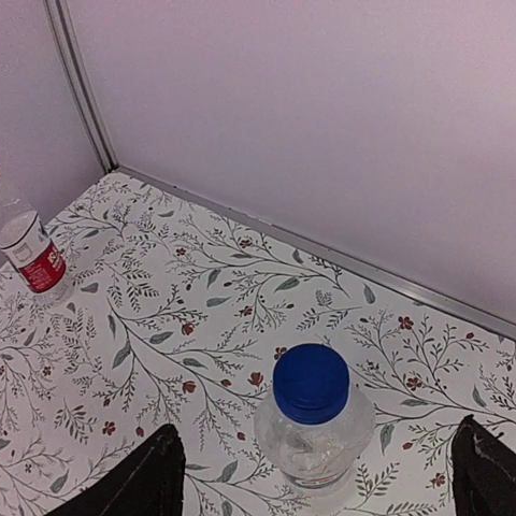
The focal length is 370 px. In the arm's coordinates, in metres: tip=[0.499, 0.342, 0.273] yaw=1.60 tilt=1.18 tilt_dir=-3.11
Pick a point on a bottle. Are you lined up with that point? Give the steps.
Bottle: pixel (314, 424)
Going straight down, the gripper lands at: (321, 503)
Offset right in the picture ≈ -0.001 m
Offset up in the picture ≈ 0.018 m
Picture right, in the arm's axes = (cos(yaw), sin(yaw)) = (cos(1.60), sin(1.60)) = (-0.029, 1.000)
Picture up, in the arm's axes = (-sin(yaw), cos(yaw)) = (-1.000, -0.029)
Move = offset right × picture right + offset up × picture up = -0.001 × (-0.029, 1.000) + 0.018 × (-1.000, -0.029) = (-0.018, -0.002) m
Goal = tip + move = (0.499, 0.342) + (-0.018, -0.002) = (0.481, 0.340) m
Length of the move = √((-0.018)² + (-0.002)²) = 0.018 m
Lined up (within 0.02 m)? 0.018 < 0.02, so yes
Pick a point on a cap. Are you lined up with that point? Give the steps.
Cap: pixel (312, 373)
Going straight down, the gripper lands at: (321, 503)
Offset right in the picture ≈ -0.001 m
Offset up in the picture ≈ 0.033 m
Picture right, in the arm's axes = (cos(yaw), sin(yaw)) = (cos(1.60), sin(1.60)) = (-0.029, 1.000)
Picture up, in the arm's axes = (-sin(yaw), cos(yaw)) = (-1.000, -0.029)
Move = offset right × picture right + offset up × picture up = -0.001 × (-0.029, 1.000) + 0.033 × (-1.000, -0.029) = (-0.033, -0.002) m
Goal = tip + move = (0.499, 0.342) + (-0.033, -0.002) = (0.466, 0.340) m
Length of the move = √((-0.033)² + (-0.002)²) = 0.033 m
Lined up (within 0.02 m)? 0.033 ≥ 0.02, so no
